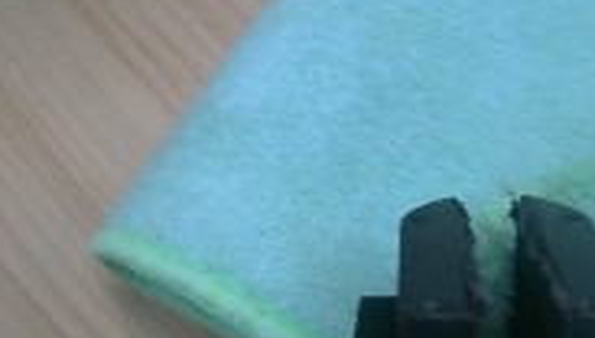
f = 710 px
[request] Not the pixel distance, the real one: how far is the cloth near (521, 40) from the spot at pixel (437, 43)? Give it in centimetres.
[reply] 2.1
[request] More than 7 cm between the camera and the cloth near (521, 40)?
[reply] Yes
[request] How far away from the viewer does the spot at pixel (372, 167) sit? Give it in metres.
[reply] 0.154
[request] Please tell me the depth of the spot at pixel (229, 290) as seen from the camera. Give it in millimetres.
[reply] 130
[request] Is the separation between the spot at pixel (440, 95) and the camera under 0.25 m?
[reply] Yes
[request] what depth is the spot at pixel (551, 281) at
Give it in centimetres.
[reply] 7.9
